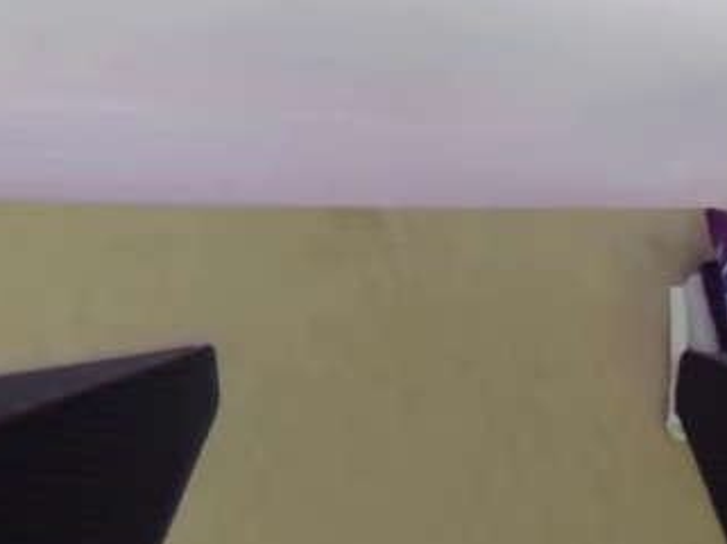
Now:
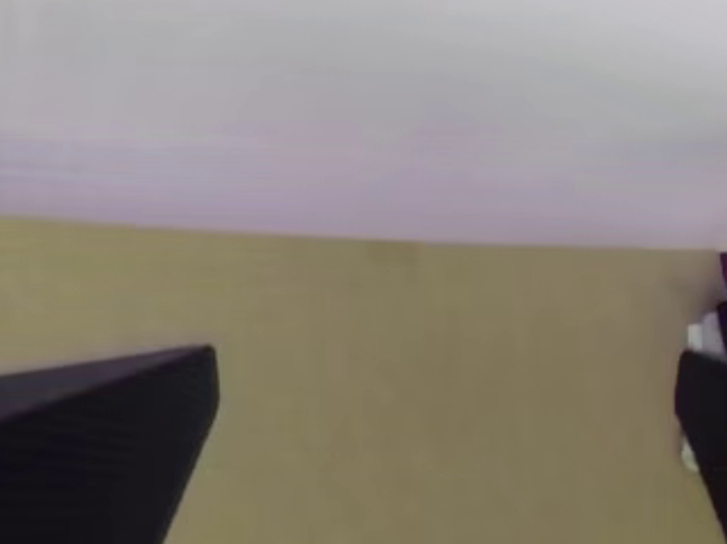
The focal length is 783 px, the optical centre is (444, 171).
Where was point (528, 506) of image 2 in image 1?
[517, 479]
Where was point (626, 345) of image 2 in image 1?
[608, 313]
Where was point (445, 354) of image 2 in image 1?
[426, 324]
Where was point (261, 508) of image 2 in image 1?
[242, 493]
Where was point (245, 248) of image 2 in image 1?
[216, 221]
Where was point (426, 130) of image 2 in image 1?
[401, 92]
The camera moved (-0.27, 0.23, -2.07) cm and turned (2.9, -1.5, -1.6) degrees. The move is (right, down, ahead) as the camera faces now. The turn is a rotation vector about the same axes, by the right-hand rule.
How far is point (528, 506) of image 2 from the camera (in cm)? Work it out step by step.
In image 1: (517, 479)
Lens distortion: too large to triangulate
Depth ≈ 52.9 cm
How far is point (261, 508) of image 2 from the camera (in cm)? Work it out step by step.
In image 1: (242, 493)
Lens distortion: too large to triangulate
Depth ≈ 43.9 cm
